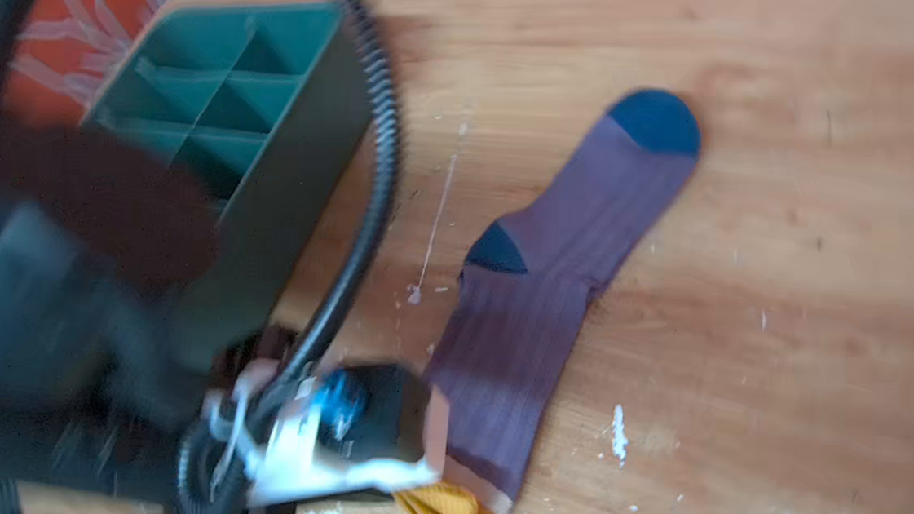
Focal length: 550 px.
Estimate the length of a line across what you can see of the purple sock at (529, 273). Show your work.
Actual span ~ 9.5 cm
Edges: (474, 244), (591, 306)
Apparent span = sqrt((591 - 474)**2 + (306 - 244)**2) = 132 px
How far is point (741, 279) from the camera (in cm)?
33.4
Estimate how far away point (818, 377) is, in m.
0.30
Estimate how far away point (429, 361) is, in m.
0.37
